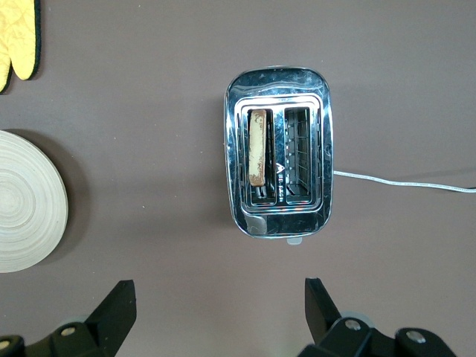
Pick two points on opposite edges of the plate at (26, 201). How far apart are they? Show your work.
Real size ≈ 25.1 cm
Opposite edges: (34, 145), (34, 264)
Size in the image = 264 − 145 = 119 px
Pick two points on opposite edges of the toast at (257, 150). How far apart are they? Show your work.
Real size ≈ 10.5 cm
Opposite edges: (257, 109), (257, 186)
Size in the image = 186 − 109 = 77 px
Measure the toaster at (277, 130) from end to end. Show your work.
Real size ≈ 24.3 cm
Opposite edges: (276, 67), (281, 237)
Size in the image = √((281 − 276)² + (237 − 67)²) = 170 px
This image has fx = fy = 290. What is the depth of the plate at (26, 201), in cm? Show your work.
Depth = focal length × real size / size in the image = 290 × 25.1 / 119 = 61.2 cm
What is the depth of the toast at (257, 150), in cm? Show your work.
Depth = focal length × real size / size in the image = 290 × 10.5 / 77 = 39.5 cm
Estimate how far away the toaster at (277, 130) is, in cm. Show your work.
Depth = focal length × real size / size in the image = 290 × 24.3 / 170 = 41.5 cm
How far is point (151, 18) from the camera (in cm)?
55.5
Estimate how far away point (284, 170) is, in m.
0.413
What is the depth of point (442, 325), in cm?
63.1
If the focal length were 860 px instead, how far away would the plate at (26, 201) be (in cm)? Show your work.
Depth = focal length × real size / size in the image = 860 × 25.1 / 119 = 181.4 cm
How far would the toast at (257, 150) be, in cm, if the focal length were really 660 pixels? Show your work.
Depth = focal length × real size / size in the image = 660 × 10.5 / 77 = 90.0 cm
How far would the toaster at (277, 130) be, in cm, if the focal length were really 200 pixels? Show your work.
Depth = focal length × real size / size in the image = 200 × 24.3 / 170 = 28.6 cm
